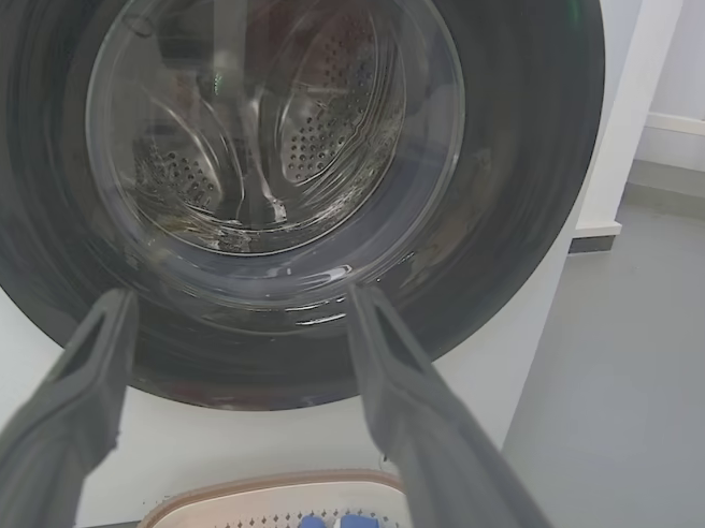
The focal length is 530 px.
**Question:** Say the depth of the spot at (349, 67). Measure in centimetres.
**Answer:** 43.6 cm.

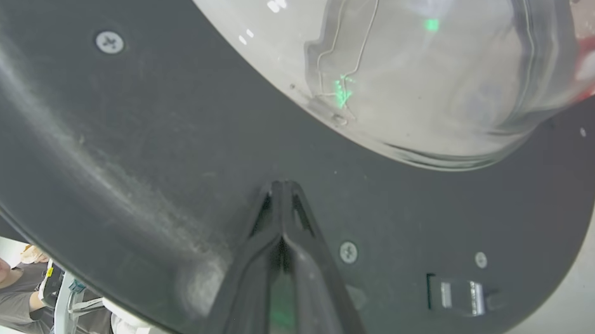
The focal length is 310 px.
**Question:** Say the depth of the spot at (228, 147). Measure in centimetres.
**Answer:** 11.7 cm.

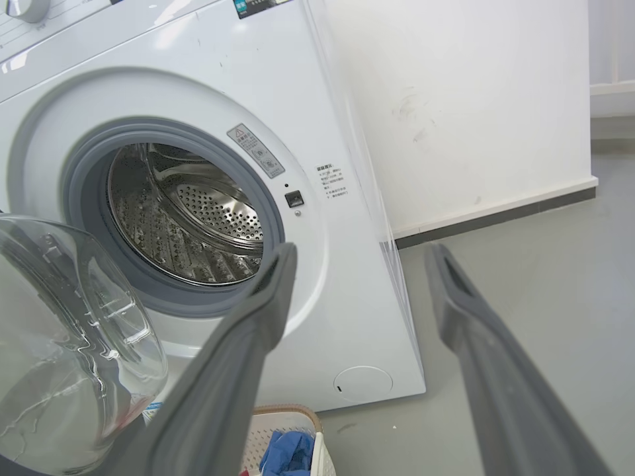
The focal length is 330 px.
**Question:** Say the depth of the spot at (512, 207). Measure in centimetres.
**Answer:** 100.6 cm.

